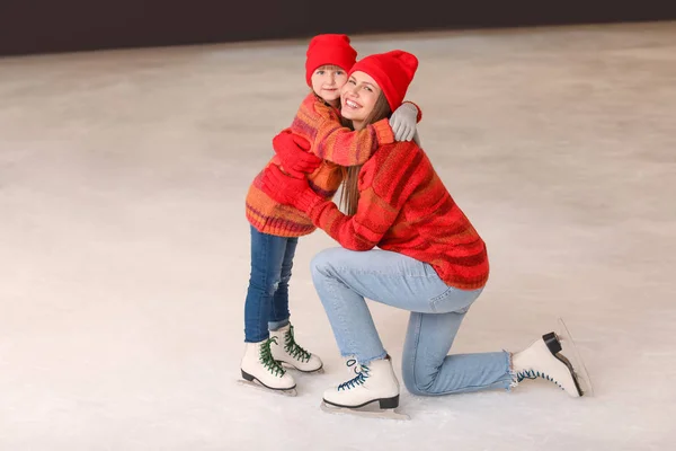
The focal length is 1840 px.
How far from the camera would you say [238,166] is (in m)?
9.03

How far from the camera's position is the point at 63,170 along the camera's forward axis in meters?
9.05

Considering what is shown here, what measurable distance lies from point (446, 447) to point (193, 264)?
238 centimetres

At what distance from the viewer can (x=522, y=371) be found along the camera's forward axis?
4.71m

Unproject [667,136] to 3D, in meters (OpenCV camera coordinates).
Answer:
(1.72, -0.46, 9.62)

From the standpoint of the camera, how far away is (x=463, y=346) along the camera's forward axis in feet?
17.5

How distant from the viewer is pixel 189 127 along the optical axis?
10.6 meters

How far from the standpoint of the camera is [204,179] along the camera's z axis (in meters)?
8.62

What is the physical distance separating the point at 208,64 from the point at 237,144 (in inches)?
189

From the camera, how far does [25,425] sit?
4664 mm

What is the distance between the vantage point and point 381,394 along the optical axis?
179 inches

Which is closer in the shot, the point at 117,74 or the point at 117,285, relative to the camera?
the point at 117,285

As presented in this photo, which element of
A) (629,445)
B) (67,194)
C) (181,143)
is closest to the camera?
(629,445)

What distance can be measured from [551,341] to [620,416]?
0.27 meters

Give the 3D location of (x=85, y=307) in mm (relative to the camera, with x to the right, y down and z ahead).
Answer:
(-823, 266, 5984)

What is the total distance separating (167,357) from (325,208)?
1106mm

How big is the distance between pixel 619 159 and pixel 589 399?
14.1 ft

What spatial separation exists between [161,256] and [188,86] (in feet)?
20.3

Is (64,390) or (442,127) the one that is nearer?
(64,390)

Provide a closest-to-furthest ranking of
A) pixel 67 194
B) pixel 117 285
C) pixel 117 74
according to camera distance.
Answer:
pixel 117 285 < pixel 67 194 < pixel 117 74

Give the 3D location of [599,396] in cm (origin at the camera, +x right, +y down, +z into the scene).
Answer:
(68, 44, 477)

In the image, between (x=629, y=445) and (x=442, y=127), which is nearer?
(x=629, y=445)

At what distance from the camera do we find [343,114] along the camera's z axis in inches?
168
